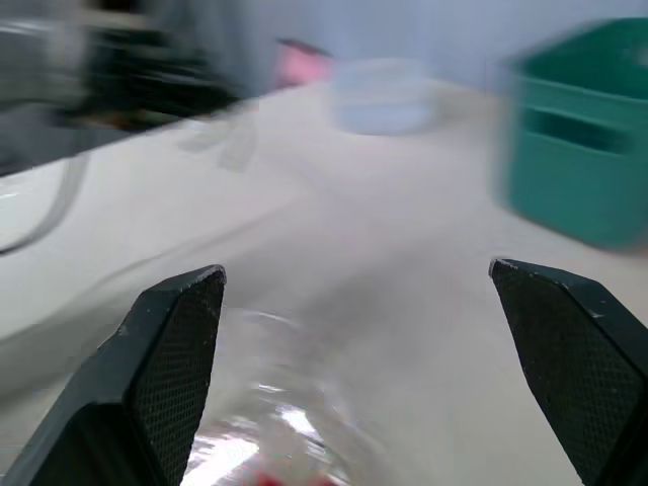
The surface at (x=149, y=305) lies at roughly 2.8 in from the camera.
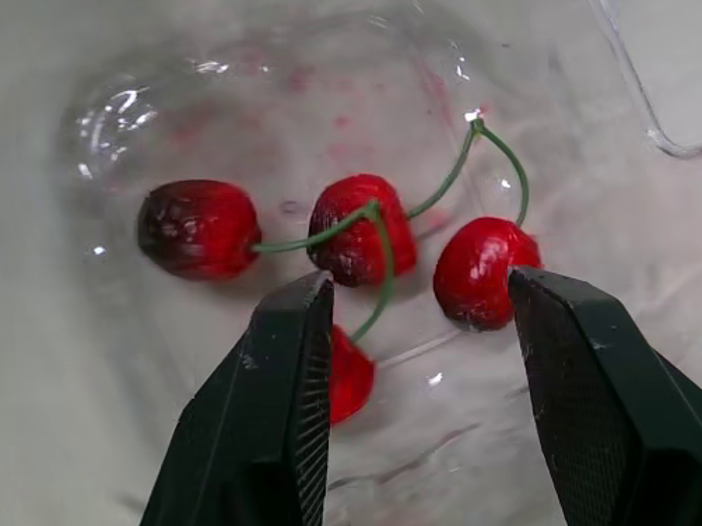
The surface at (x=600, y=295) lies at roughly 3.0 in from the camera.
